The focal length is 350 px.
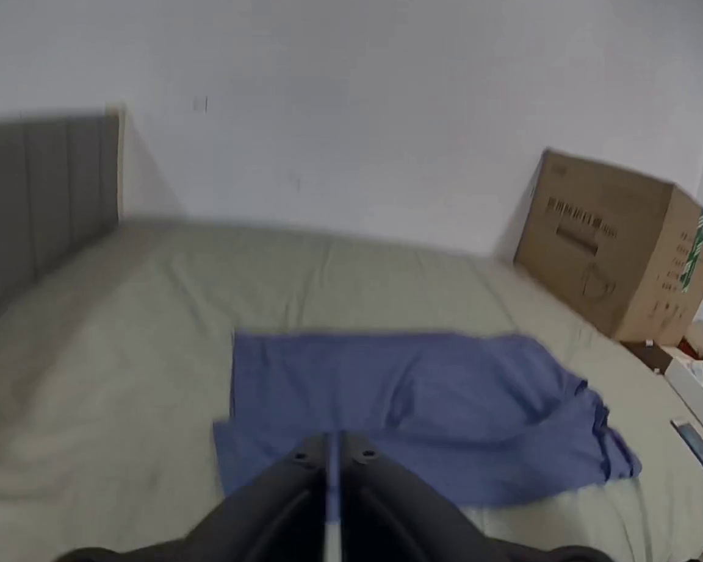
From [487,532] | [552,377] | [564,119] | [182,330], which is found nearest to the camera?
[487,532]

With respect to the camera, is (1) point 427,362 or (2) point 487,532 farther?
(1) point 427,362

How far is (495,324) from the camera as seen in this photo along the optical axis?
2.472 feet

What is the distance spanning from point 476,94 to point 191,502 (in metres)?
1.297

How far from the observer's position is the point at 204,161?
995 millimetres

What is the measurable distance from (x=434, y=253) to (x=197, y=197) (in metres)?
0.817

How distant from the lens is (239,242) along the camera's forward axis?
2.984 feet

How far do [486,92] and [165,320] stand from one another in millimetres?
1185

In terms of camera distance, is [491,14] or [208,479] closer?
[208,479]

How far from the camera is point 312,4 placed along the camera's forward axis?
33.17 inches

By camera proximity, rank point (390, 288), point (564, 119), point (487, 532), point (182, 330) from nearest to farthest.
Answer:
point (487, 532) → point (182, 330) → point (390, 288) → point (564, 119)

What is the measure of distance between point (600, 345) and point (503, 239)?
63.5 cm

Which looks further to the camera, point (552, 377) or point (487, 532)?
point (552, 377)

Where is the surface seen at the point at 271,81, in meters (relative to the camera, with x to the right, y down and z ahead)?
(-0.236, -0.612, 0.930)

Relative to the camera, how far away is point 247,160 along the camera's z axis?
1.022 metres

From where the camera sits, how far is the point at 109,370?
1.245 feet

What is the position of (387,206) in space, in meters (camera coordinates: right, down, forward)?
(0.123, -0.256, 1.170)

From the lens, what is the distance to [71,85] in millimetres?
770

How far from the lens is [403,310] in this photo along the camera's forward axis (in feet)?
2.376

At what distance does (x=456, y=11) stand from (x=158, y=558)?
1.348 meters

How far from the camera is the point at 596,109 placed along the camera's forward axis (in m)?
1.116

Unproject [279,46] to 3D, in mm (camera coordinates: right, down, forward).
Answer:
(-206, -717, 886)

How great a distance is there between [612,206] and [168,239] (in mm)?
1309
